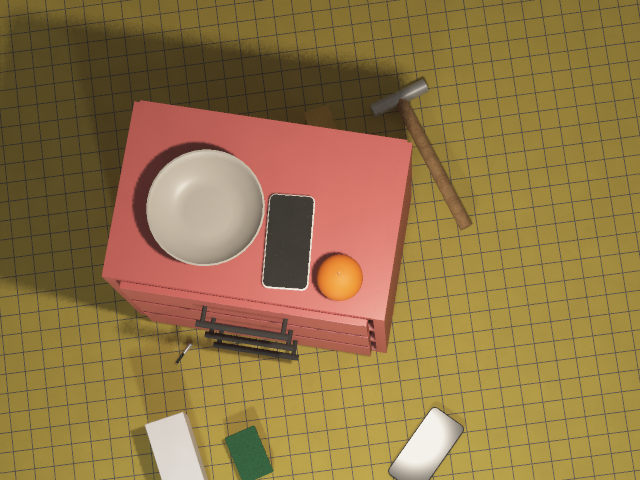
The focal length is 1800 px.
Say whether point 253,434 is located less than 500 cm from the camera that shot this. True or false?

True.

From the camera, how far is the bowl near 205,207? [cm]

Roughly 288 cm.

Tell me the distance from the camera to the phone near 426,447. [cm]

Roughly 322 cm.

How far is point 457,53 from where the picture was taken? [cm]

Roughly 336 cm.

What distance is the hammer near 423,145 from the camera at? [cm]

Roughly 331 cm.

Give me the range from the camera to point 193,331. [cm]

Roughly 329 cm.

does point 103,188 sit further than 700 cm away from the lens
True or false?

False.

Determine whether point 373,348 is positioned at a distance of less than 700 cm from the camera. True or false?

True.

